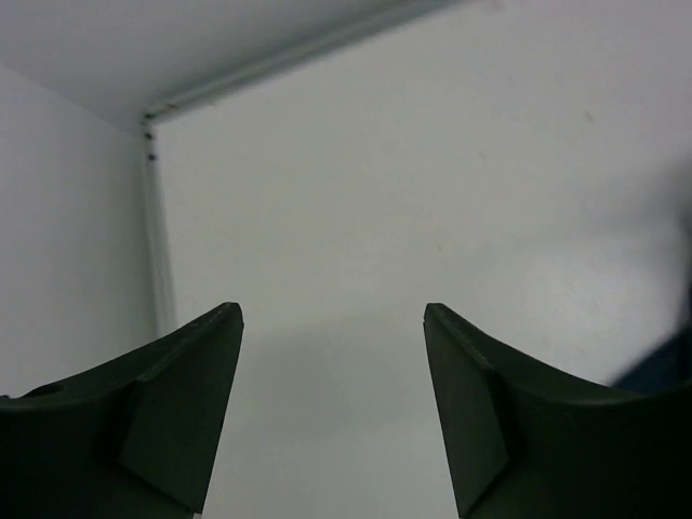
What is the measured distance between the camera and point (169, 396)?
3.59 inches

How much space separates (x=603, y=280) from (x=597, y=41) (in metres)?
0.22

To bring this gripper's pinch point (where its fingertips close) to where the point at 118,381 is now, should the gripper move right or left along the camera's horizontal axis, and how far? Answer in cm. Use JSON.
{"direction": "left", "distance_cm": 3.8}

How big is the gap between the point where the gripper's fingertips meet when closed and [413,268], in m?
0.27

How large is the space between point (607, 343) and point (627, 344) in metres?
0.01

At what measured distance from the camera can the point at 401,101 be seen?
1.430 ft

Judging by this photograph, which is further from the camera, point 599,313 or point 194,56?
point 194,56

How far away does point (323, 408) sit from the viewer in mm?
416

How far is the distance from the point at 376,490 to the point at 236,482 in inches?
5.87

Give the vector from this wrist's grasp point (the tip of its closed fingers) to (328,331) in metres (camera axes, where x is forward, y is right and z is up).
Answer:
(0.277, -0.015, -0.050)

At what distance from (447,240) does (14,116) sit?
48.9cm

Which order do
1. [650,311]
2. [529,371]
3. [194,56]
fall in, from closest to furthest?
[529,371], [650,311], [194,56]

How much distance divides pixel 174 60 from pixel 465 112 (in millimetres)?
351

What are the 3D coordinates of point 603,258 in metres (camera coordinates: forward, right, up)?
(0.361, 0.220, 0.006)

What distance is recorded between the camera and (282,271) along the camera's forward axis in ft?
1.48

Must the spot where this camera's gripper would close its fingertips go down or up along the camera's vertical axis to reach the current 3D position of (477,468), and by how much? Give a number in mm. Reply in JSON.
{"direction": "down", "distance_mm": 28}

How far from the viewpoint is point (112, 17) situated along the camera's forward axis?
0.44m

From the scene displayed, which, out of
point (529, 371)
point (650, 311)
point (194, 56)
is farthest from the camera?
point (194, 56)

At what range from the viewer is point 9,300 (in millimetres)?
419

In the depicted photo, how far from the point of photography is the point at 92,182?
0.54 meters

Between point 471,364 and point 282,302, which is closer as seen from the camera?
point 471,364

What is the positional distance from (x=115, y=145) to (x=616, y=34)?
60.7 cm

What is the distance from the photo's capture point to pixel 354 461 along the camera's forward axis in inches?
15.78

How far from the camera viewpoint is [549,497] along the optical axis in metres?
0.06

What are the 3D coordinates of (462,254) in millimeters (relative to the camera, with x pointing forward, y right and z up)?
(398, 107, 10)

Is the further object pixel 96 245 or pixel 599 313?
pixel 96 245

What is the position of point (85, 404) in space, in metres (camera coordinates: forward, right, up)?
(0.063, -0.040, -0.021)
